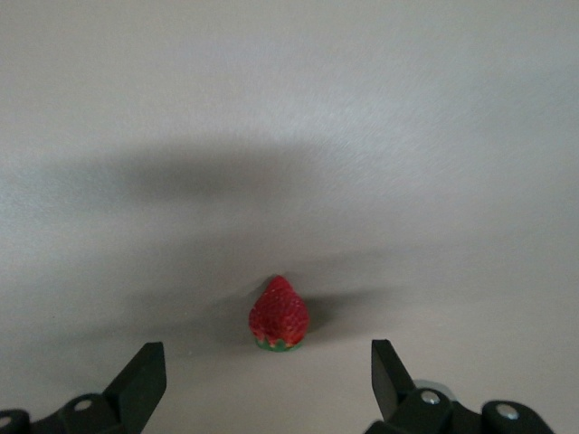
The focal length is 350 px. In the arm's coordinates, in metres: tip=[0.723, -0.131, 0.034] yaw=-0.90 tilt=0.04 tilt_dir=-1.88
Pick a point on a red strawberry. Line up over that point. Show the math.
Red strawberry: pixel (278, 316)
Spot straight below the gripper: (269, 330)
Offset right in the image ≈ 0.005 m
Offset up in the image ≈ 0.006 m
Image right, in the arm's axes = (cos(yaw), sin(yaw)) = (cos(-0.90), sin(-0.90)) = (0.622, -0.783)
Image up, in the arm's axes = (-sin(yaw), cos(yaw)) = (0.783, 0.622)
Move = offset right * image right + offset up * image up = 0.005 * (0.622, -0.783) + 0.006 * (0.783, 0.622) = (0.008, 0.000) m
Target = tip + move = (0.723, -0.131) + (0.008, 0.000) = (0.731, -0.131) m
Length of the move = sqrt(0.008^2 + 0.000^2) = 0.008 m
Already lined up (within 0.02 m)? 0.008 < 0.02, so yes
